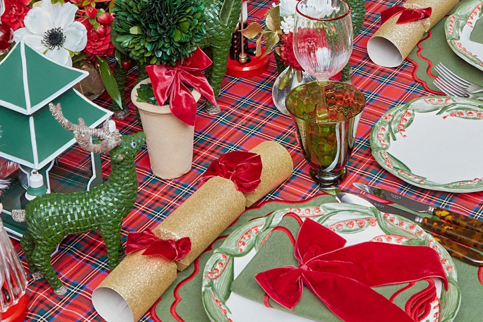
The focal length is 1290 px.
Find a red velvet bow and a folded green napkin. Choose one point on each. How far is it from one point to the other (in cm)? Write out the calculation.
Red velvet bow: pixel (356, 281), depth ≈ 140.1 cm
Folded green napkin: pixel (309, 300), depth ≈ 140.5 cm
Offset across the image ≈ 5.6 cm
Depth offset = 140.5 - 140.1 = 0.4 cm
Straight-line distance = √(offset across the image² + depth offset²) = √(5.6² + 0.4²) = 5.6 cm
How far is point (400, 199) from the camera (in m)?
1.561
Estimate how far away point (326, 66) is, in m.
1.631
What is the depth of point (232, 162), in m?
1.559
